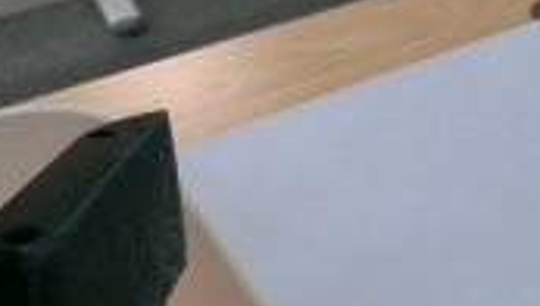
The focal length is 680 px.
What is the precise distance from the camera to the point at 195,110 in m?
0.44

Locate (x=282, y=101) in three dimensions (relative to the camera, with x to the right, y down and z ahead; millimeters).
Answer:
(10, -32, 442)

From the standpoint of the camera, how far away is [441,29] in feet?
1.62

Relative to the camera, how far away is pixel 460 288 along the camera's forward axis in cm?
30.9

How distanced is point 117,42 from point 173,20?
141 mm

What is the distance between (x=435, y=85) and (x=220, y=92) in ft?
0.45

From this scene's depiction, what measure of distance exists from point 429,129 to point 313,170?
0.243 ft

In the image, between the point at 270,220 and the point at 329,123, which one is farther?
the point at 329,123

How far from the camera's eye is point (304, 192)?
1.175 feet

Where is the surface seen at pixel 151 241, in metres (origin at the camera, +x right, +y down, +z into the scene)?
(-0.016, 0.013, 0.099)

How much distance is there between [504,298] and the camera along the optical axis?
12.00 inches

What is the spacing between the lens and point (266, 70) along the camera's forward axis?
1.521ft

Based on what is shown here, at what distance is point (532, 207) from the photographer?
0.34m

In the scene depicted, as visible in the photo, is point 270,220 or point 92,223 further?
point 270,220

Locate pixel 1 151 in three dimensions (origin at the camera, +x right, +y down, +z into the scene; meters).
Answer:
(-0.069, 0.000, 0.195)

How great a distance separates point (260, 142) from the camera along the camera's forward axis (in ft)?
1.27

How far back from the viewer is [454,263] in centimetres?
32.0

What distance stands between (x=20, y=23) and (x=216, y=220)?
145.3cm

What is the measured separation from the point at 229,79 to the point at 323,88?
0.201ft

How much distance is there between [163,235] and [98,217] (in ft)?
0.07

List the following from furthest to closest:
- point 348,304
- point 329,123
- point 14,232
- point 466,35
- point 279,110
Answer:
point 466,35 → point 279,110 → point 329,123 → point 348,304 → point 14,232

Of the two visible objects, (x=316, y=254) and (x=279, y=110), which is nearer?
(x=316, y=254)

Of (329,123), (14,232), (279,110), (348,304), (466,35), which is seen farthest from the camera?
(466,35)
